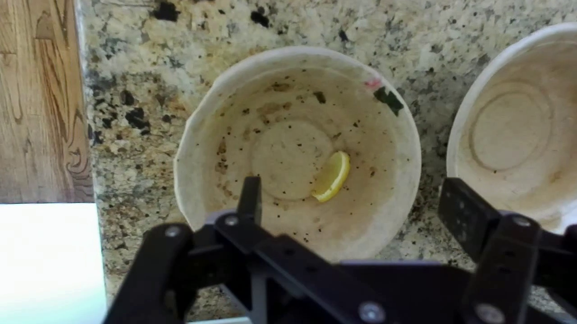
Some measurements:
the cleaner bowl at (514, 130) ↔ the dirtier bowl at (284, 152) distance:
24.9 centimeters
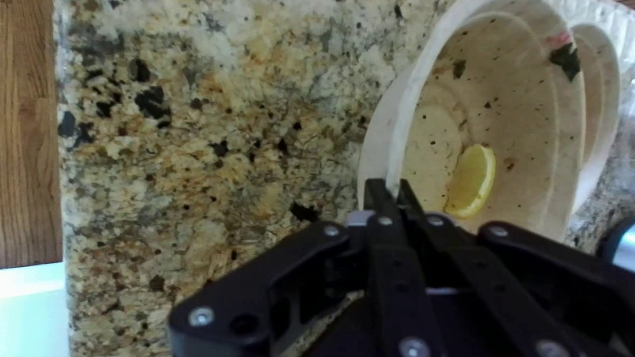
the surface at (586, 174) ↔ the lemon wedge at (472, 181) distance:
25.6 centimeters
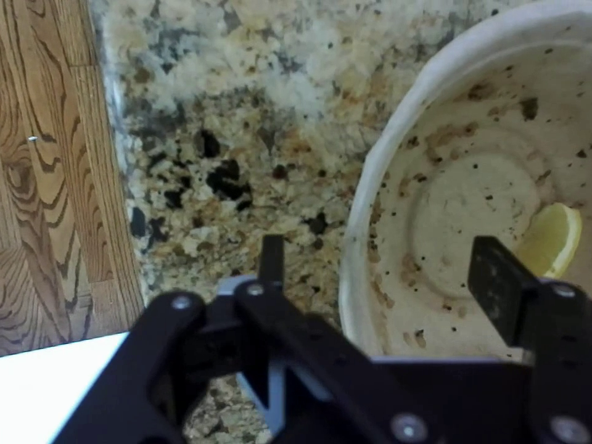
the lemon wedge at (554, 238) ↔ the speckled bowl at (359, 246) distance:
13.9 centimeters
